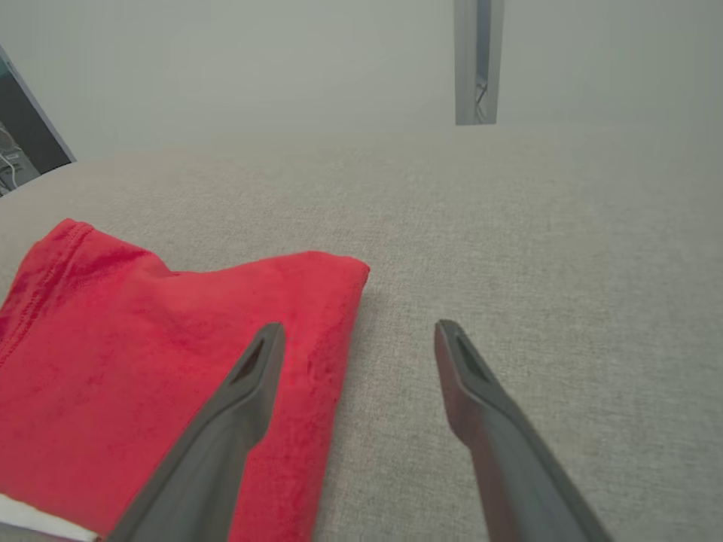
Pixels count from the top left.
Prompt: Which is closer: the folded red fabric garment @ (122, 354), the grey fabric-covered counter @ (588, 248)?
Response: folded red fabric garment

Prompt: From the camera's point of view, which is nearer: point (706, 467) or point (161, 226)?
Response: point (706, 467)

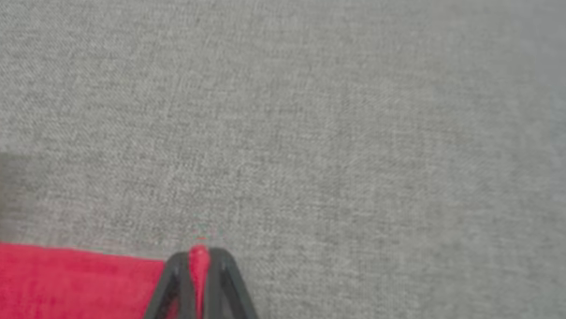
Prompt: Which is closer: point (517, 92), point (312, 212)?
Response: point (312, 212)

